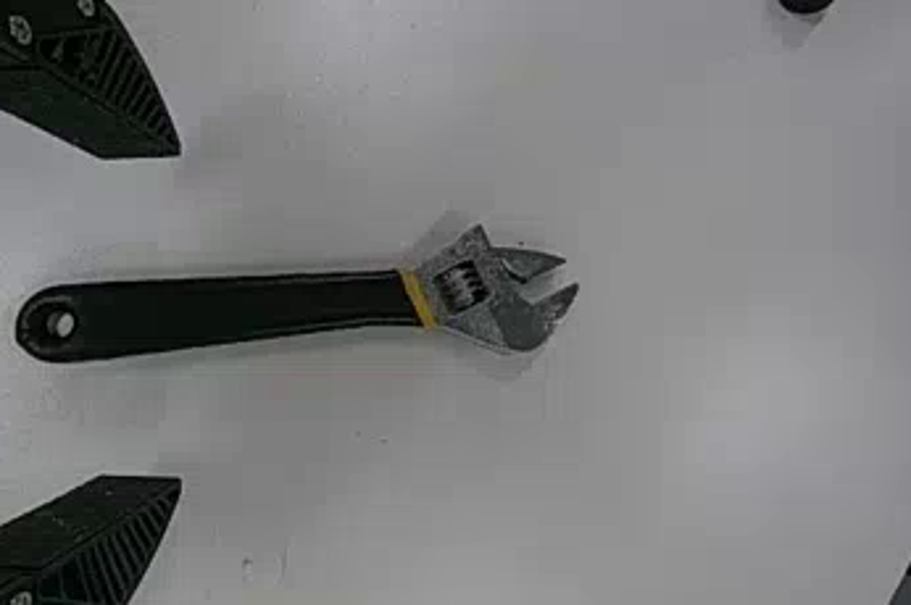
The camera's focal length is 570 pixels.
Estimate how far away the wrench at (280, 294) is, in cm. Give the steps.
Real size: about 19.0 cm
Edges: (29, 300), (576, 287)
Size in the image = sqrt((576 - 29)^2 + (300 - 287)^2) = 547 px
Distance from the camera = focal length * real size / size in the image = 570 * 19.0 / 547 = 19.8 cm
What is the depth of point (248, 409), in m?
0.199
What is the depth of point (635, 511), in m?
0.224
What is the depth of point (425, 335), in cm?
21.4
